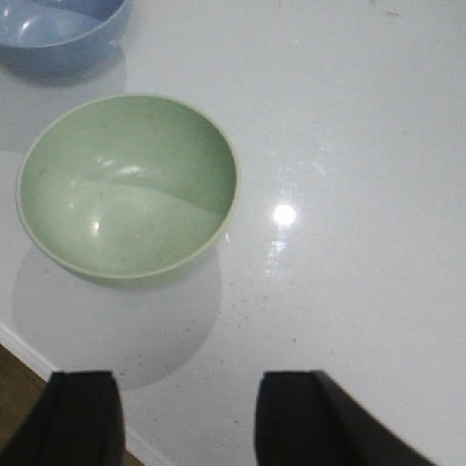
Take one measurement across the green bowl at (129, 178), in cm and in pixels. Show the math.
True span ≈ 13.0 cm
Edge pixels: (18, 187), (235, 187)
Span in the image = 235 − 18 = 217 px
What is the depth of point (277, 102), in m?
0.438
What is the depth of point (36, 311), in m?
0.364
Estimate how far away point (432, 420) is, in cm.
32.3
